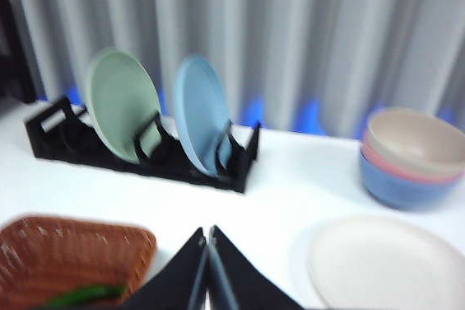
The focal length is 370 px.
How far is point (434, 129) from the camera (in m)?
0.587
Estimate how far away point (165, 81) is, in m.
0.771
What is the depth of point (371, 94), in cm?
70.8
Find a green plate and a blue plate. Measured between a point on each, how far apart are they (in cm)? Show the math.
Green plate: at (122, 100), depth ≈ 66.4 cm
Blue plate: at (200, 105), depth ≈ 62.5 cm
Offset in the image plane ≈ 14.1 cm
Depth offset = 66.4 - 62.5 = 3.9 cm
Total distance = √(offset in the image plane² + depth offset²) = √(14.1² + 3.9²) = 14.6 cm
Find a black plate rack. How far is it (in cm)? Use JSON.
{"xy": [72, 142], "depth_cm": 70.0}
